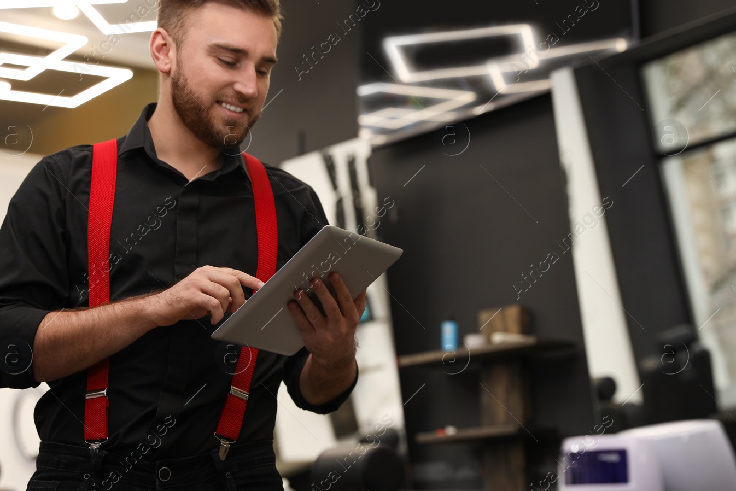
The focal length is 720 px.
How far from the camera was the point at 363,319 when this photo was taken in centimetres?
415

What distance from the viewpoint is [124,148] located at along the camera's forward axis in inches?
52.8

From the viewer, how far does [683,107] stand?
10.4 ft

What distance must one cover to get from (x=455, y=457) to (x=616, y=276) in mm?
1462

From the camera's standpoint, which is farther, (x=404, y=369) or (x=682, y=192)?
(x=404, y=369)

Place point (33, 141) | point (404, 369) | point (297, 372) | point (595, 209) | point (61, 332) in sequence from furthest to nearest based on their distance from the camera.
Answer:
point (404, 369) → point (595, 209) → point (33, 141) → point (297, 372) → point (61, 332)

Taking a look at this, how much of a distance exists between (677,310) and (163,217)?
96.7 inches

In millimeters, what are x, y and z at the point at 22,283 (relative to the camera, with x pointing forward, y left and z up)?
(1147, 564, -62)

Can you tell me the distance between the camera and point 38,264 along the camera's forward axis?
3.85 feet

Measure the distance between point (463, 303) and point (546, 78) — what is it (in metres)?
1.32

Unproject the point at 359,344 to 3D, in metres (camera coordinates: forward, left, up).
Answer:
(4.16, 0.05, -0.57)

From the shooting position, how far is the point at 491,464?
12.1 feet

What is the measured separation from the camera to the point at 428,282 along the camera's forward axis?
170 inches

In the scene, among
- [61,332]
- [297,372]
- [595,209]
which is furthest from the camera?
[595,209]

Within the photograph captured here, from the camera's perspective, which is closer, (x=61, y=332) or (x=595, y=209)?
(x=61, y=332)

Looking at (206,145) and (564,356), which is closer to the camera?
(206,145)

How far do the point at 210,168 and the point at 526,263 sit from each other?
2.71 m

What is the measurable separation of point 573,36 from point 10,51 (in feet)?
8.53

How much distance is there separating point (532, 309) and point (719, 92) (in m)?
1.37

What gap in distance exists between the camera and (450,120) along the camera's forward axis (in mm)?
4146

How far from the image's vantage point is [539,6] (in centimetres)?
371

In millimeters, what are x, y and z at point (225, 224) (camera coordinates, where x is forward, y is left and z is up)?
(1326, 266, 38)

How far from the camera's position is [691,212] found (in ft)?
10.2
